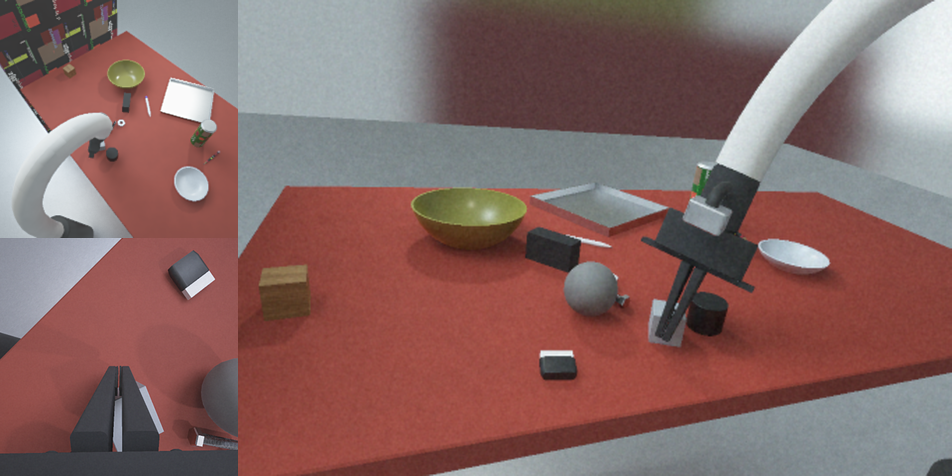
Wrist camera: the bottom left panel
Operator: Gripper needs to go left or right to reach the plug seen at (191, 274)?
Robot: Right!
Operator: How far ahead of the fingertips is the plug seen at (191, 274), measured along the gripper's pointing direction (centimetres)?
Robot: Around 4.8 centimetres forward.
